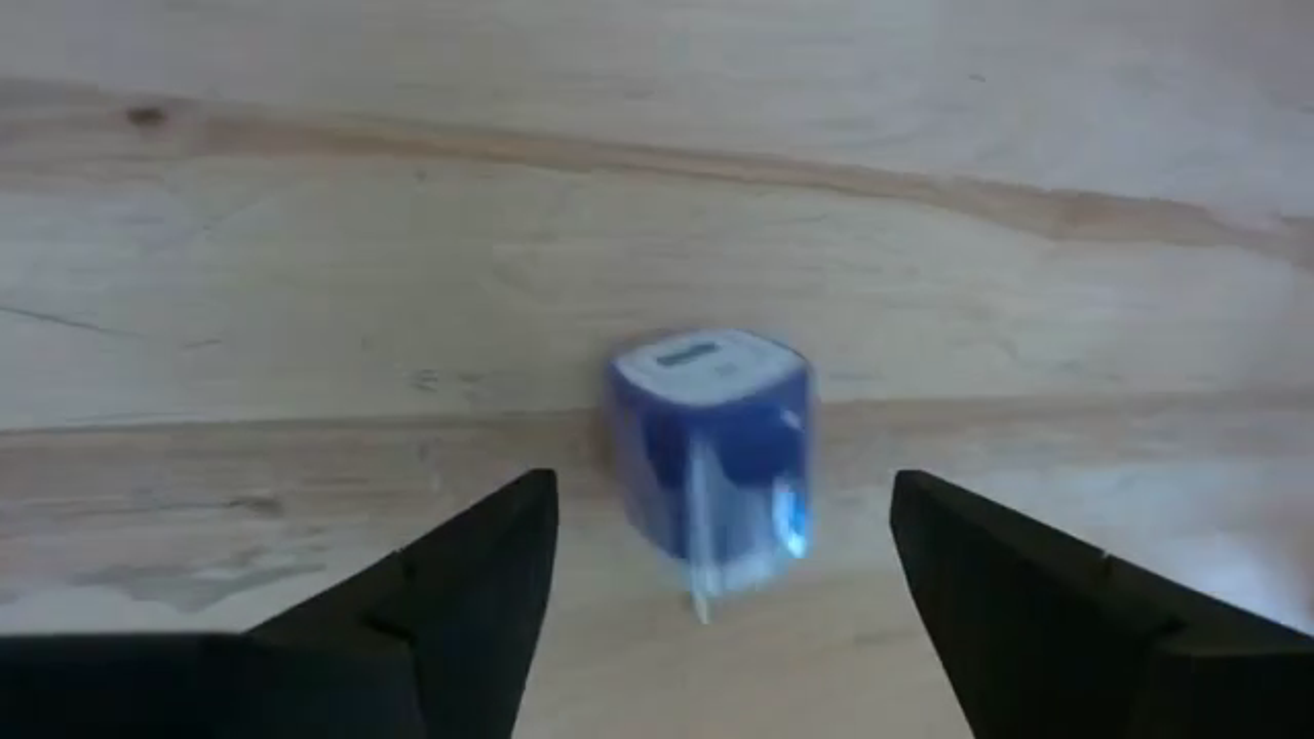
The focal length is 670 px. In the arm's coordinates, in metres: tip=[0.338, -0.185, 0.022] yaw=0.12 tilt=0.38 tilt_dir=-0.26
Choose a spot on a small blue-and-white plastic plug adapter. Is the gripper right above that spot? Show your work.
Small blue-and-white plastic plug adapter: pixel (713, 477)
Going straight down, the gripper lands at: (723, 492)
Offset right in the picture: about -0.005 m
Offset up in the picture: about 0.008 m
Picture right, in the arm's axes = (cos(yaw), sin(yaw)) = (cos(0.12), sin(0.12)) = (0.993, 0.120)
Picture up, in the arm's axes = (-sin(yaw), cos(yaw)) = (-0.120, 0.993)
Move = offset right * picture right + offset up * picture up = -0.005 * (0.993, 0.120) + 0.008 * (-0.120, 0.993) = (-0.006, 0.007) m
Target = tip + move = (0.338, -0.185) + (-0.006, 0.007) = (0.332, -0.178) m
Distance to move = sqrt((-0.006)^2 + 0.007^2) = 0.009 m
Lined up (within 0.02 m)? 0.009 < 0.02, so yes
